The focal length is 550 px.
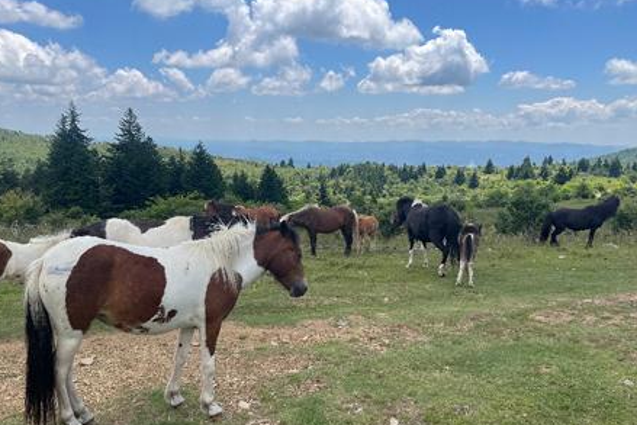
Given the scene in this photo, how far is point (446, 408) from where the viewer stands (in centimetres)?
704

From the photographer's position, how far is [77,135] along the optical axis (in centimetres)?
4627

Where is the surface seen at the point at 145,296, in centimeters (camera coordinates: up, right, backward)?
(-96, -197, -616)

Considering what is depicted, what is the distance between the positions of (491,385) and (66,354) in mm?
5639

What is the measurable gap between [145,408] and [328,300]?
6.90 meters

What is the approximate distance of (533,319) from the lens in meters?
11.5

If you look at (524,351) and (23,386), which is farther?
(524,351)

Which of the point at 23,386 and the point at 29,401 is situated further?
the point at 23,386

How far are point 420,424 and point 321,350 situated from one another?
2.80m

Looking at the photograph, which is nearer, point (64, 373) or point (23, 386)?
point (64, 373)

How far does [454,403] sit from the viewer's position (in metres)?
7.17

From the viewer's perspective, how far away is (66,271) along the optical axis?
5.79m

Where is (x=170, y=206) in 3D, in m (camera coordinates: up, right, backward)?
(0.34, -9.03, -33.13)

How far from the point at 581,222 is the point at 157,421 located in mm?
20873

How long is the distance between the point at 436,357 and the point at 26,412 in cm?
596

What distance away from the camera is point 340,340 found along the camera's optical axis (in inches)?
388

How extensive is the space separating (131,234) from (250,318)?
3107 millimetres

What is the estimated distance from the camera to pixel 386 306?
12802 mm

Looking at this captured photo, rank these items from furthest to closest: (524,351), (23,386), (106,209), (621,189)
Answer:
(621,189), (106,209), (524,351), (23,386)

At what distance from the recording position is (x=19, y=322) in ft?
36.6

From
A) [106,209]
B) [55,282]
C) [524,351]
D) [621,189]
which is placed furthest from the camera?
[621,189]

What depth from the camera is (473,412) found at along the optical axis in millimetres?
6938

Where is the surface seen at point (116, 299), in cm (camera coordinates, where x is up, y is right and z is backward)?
(-98, -227, -606)
